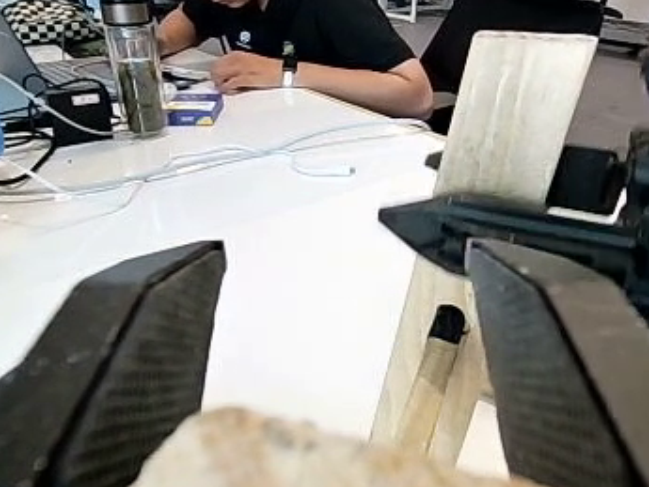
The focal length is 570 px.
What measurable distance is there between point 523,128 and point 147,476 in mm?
174

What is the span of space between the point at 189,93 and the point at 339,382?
69.0cm

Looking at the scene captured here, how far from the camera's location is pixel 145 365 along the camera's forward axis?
0.072 metres

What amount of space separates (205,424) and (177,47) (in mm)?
1372

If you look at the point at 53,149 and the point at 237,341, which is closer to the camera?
the point at 237,341

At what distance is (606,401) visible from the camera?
59 millimetres

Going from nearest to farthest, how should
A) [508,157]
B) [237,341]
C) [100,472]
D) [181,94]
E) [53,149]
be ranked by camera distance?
[100,472] < [508,157] < [237,341] < [53,149] < [181,94]

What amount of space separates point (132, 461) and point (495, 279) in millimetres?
57

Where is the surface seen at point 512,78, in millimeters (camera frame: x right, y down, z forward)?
(65, -58, 193)

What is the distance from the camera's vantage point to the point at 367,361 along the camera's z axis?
1.288 ft

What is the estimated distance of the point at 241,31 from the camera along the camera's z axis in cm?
119.2

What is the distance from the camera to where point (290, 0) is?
1.078 m

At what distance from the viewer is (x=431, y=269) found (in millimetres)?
219

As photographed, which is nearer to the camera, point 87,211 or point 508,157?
point 508,157

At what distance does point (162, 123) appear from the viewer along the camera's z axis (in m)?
0.806

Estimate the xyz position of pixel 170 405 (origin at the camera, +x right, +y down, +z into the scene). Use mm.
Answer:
(-21, 22, 79)

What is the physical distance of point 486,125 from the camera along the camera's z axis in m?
0.202

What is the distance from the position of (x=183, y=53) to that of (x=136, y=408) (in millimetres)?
1349

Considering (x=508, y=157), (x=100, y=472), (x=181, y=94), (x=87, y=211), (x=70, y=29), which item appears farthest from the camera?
(x=70, y=29)

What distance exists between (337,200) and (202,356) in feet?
1.760

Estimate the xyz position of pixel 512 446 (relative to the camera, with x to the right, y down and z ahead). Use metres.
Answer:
(0.027, 0.029, 0.082)

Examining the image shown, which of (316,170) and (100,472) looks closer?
(100,472)

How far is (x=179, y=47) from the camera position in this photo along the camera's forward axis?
4.316 feet
